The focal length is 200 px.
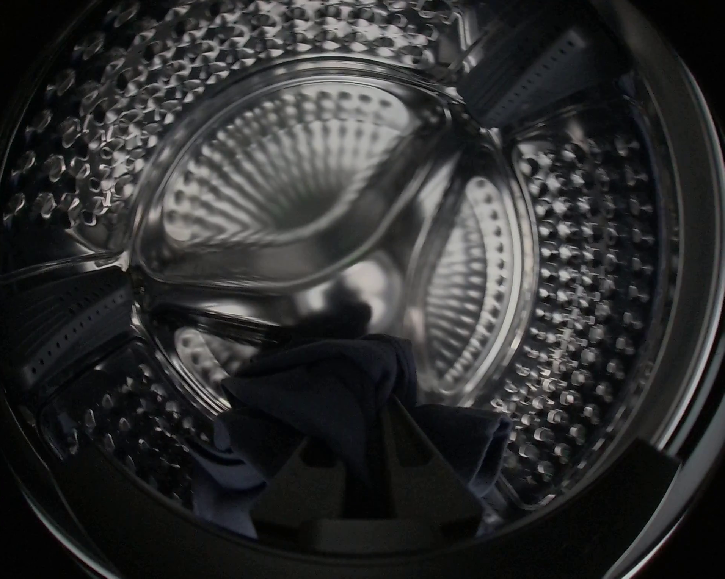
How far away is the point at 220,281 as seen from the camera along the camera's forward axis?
6.17 inches

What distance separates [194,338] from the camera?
174 millimetres

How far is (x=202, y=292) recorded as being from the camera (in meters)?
0.158

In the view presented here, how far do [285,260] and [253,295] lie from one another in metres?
0.044

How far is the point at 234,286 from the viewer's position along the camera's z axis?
158 mm

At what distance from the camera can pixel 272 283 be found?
0.517 feet

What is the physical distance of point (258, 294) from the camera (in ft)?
0.525

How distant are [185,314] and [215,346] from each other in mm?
48

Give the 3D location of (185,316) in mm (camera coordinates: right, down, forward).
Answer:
(-187, 28, 164)

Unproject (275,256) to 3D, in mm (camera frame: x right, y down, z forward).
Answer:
(-73, -28, 155)

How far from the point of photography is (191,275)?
0.508 ft

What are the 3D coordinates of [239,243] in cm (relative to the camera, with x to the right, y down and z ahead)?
(-10.7, -4.0, 15.3)

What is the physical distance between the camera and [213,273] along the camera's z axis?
0.156 m

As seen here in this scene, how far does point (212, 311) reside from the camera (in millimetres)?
163
